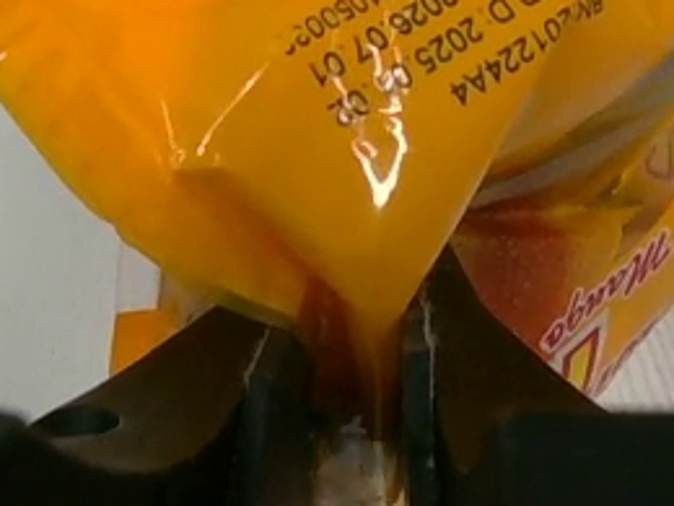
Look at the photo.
<question>Tell me: the spot at pixel <3, 219> or the spot at pixel <229, 429>, which is nearer the camera?</question>
<answer>spot at pixel <229, 429></answer>
<question>Say the depth of the spot at pixel <353, 253>. Measure in mm. A rough figure will do. Digits only.</question>
<answer>106</answer>
<question>How far does the spot at pixel <283, 255> sit from the spot at pixel <229, 429>? Measure in mm. A rough figure will do. Digits only.</question>
<answer>35</answer>
<question>In this image, is the spot at pixel <283, 255> over 60 millimetres away from the camera?</question>
<answer>Yes.</answer>
<question>I'd like the distance from the camera to the spot at pixel <356, 206>. Measure in mm. A rough figure will do. Digits only.</question>
<answer>105</answer>
<question>If you stretched a string from the spot at pixel <346, 374> straight to the spot at pixel <353, 253>, how long would it be? Measure in mm. A rough figure will do. Digits only.</question>
<answer>19</answer>
